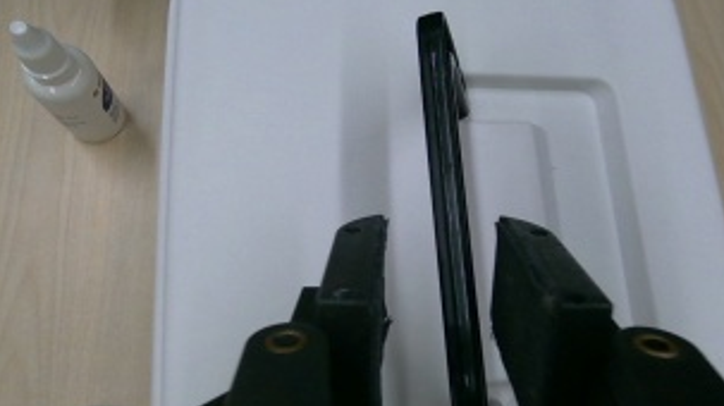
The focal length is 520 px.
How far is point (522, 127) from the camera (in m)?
0.167
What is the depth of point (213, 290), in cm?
13.9
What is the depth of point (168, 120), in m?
0.151
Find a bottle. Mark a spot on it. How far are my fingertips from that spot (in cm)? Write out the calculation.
Where the fingertips would meet: at (429, 249), depth ≈ 11.2 cm
Bottle: at (68, 84), depth ≈ 23.7 cm
Ahead = object depth − fingertip depth = 23.7 − 11.2 = 12.5 cm
Right of the fingertips ≈ -15.6 cm
Down from the fingertips ≈ -6.9 cm
Distance = √(ahead² + right² + down²) = √(12.5² + (-15.6)² + (-6.9)²) = 21.1 cm
